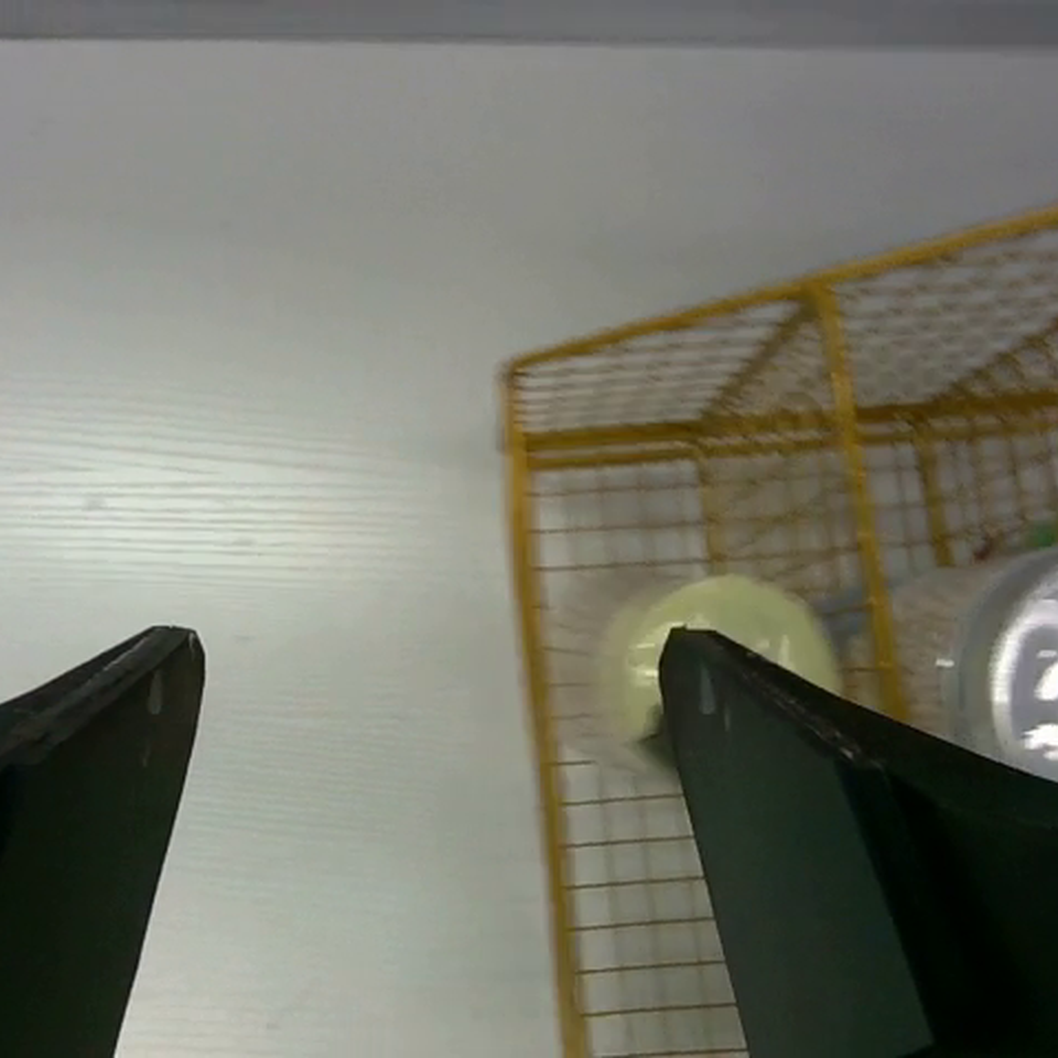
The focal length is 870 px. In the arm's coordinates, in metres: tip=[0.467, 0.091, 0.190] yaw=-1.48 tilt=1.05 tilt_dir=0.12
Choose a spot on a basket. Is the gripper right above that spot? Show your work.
Basket: pixel (891, 408)
Spot straight below the gripper: (463, 673)
Error right in the picture ≈ 0.160 m
Error up in the picture ≈ 0.094 m
Picture right, in the arm's axes = (cos(yaw), sin(yaw)) = (cos(-1.48), sin(-1.48)) = (0.091, -0.996)
Picture up, in the arm's axes = (-sin(yaw), cos(yaw)) = (0.996, 0.091)
Move = error right × picture right + error up × picture up = 0.160 × (0.091, -0.996) + 0.094 × (0.996, 0.091) = (0.108, -0.151) m
Target = tip + move = (0.467, 0.091) + (0.108, -0.151) = (0.575, -0.060) m
Distance to move = √(0.108² + (-0.151)²) = 0.186 m
Lined up (within 0.02 m)? 0.186 ≥ 0.02, so no
